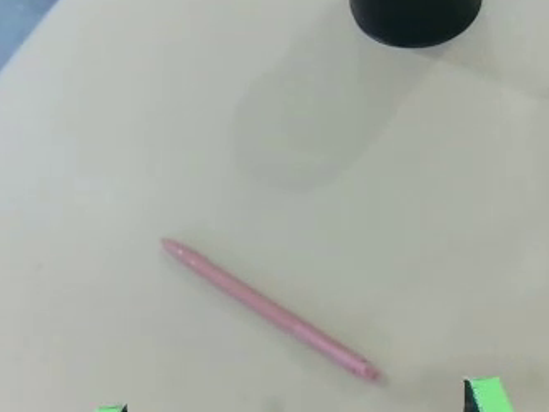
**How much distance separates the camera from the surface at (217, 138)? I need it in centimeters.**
35.9 cm

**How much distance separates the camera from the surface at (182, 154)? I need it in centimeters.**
36.3 cm

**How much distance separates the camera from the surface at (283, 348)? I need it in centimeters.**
30.1 cm

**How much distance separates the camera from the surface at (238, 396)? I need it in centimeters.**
29.9 cm

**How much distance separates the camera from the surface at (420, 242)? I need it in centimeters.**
30.0 cm

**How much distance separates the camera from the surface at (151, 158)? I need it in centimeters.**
36.9 cm

